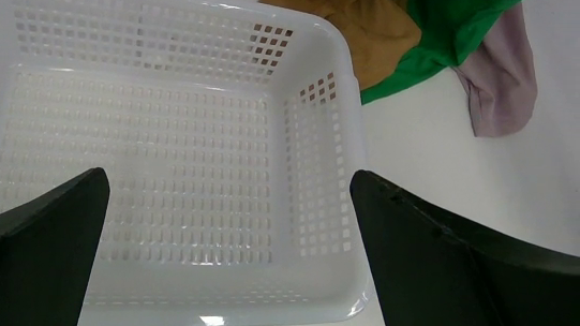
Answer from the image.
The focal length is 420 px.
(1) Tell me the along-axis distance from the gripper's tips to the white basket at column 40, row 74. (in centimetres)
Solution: About 21.8 cm.
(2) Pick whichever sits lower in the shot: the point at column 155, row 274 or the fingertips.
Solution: The point at column 155, row 274 is lower in the shot.
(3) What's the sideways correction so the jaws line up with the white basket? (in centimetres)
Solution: It's 19.3 cm to the left.
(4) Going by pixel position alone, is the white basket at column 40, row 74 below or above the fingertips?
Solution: In the photo, the white basket at column 40, row 74 is above the fingertips.
